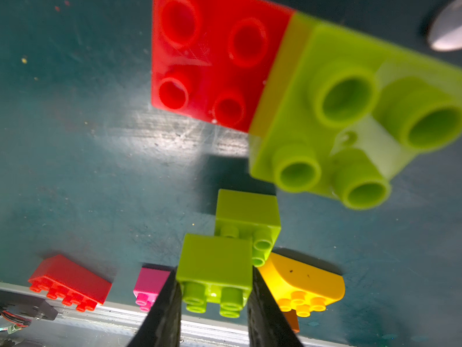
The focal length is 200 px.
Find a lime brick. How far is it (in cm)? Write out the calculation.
Position in the image: (248, 218)
Edge pixels: (215, 224), (279, 232)
Span in pixels = √((279 - 215)² + (232 - 224)²) = 64 px
Real span ≈ 3.0 cm
Distance from the camera = focal length × real span / span in pixels = 200 × 3.0 / 64 = 9.4 cm
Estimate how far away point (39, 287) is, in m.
0.177
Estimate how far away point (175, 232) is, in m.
0.136
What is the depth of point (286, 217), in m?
0.114
